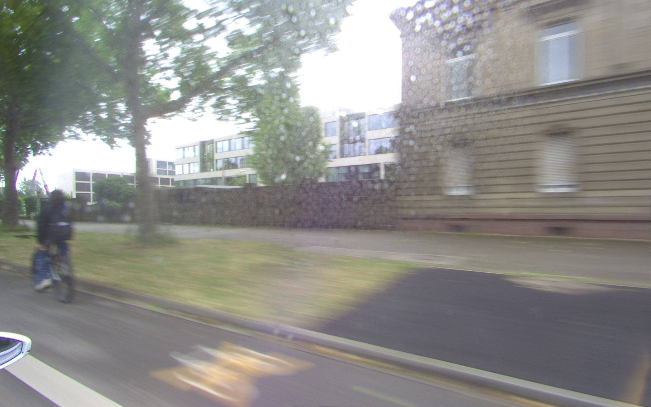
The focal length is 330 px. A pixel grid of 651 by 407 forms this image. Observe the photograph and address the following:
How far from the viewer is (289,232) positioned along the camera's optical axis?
1588cm

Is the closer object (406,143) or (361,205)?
(406,143)

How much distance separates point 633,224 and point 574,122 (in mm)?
3767

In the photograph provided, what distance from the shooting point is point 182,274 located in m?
6.89

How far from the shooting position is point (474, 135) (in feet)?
44.6

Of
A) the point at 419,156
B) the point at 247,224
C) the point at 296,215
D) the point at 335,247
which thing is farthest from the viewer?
the point at 247,224

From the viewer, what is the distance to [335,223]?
56.6 feet

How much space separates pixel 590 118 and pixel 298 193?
13.2 m

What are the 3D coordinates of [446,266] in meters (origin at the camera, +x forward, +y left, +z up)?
(7.56, -2.74, -1.23)

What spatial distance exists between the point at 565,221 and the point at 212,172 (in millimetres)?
71317

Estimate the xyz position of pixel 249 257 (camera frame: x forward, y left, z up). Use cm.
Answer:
(878, 202, -122)

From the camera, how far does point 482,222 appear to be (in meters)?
13.4

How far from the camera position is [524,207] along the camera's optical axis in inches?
500

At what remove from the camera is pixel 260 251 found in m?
9.84

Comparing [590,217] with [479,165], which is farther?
[479,165]

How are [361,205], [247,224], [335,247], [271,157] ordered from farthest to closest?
[271,157], [247,224], [361,205], [335,247]

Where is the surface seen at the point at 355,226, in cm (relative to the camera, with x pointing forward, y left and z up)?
(1651, -148, -77)

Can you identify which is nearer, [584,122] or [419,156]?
[584,122]

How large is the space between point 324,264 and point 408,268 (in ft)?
6.36

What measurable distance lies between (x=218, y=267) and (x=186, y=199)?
2027 centimetres

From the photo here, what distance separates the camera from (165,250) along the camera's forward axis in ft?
33.8

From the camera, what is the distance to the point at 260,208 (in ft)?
66.0

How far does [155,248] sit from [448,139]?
11.9 metres
